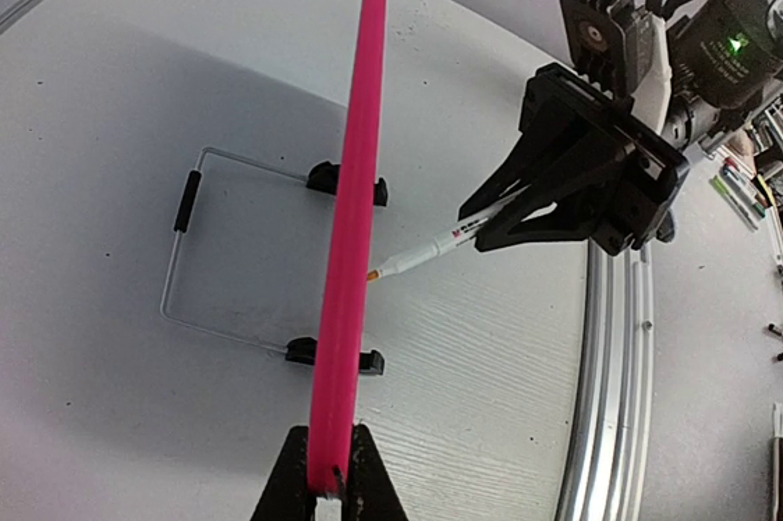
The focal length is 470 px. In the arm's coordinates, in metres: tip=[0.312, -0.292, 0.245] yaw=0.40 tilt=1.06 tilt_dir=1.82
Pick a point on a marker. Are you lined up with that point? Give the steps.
Marker: at (461, 233)
Going straight down, the gripper lands at: (242, 467)
Gap right in the image ≈ 0.076 m
Gap up in the image ≈ 0.098 m
Image right, in the arm's axes = (cos(yaw), sin(yaw)) = (cos(0.40), sin(0.40)) = (0.921, 0.389)
Image up, in the arm's axes = (-sin(yaw), cos(yaw)) = (-0.389, 0.921)
Move = gap right × image right + gap up × image up = 0.076 × (0.921, 0.389) + 0.098 × (-0.389, 0.921) = (0.032, 0.120) m
Target = tip + move = (0.312, -0.292) + (0.032, 0.120) = (0.344, -0.172) m
Distance to move = √(0.032² + 0.120²) = 0.124 m
Lined up (within 0.02 m)? 0.124 ≥ 0.02, so no
